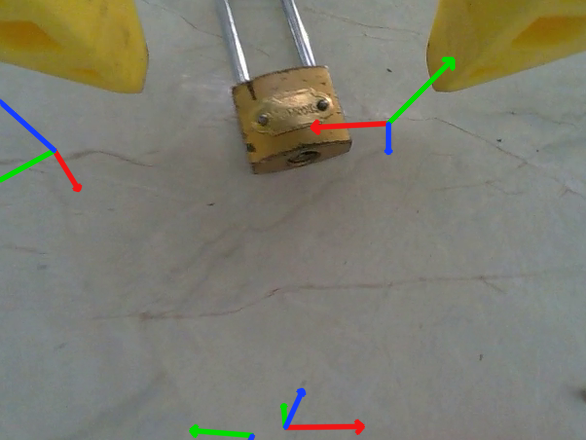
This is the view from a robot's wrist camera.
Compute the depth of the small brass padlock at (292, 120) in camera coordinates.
About 10.7 cm.
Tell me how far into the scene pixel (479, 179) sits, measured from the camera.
11.6 cm or so.
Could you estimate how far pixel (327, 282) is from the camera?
I'd estimate 10.9 cm.
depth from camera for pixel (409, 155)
Close to 11.8 cm.
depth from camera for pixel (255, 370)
I'd say 10.4 cm.
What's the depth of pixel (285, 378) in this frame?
Roughly 10.3 cm from the viewpoint.
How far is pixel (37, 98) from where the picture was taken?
I'd say 12.1 cm.
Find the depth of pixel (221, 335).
Roughly 10.6 cm from the viewpoint.
